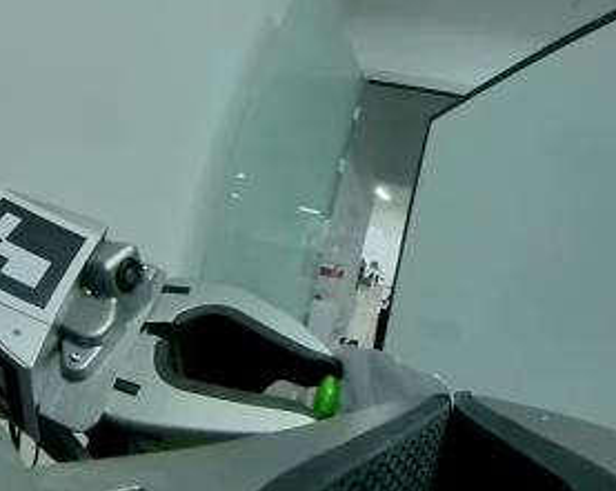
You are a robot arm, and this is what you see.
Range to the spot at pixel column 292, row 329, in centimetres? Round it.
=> 20
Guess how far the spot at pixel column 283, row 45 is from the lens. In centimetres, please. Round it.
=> 144
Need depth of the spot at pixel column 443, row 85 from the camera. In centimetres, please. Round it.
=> 179
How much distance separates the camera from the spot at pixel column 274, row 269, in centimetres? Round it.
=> 173
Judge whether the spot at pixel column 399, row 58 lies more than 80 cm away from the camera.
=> yes
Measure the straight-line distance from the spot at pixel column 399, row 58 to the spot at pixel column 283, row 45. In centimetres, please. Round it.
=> 88
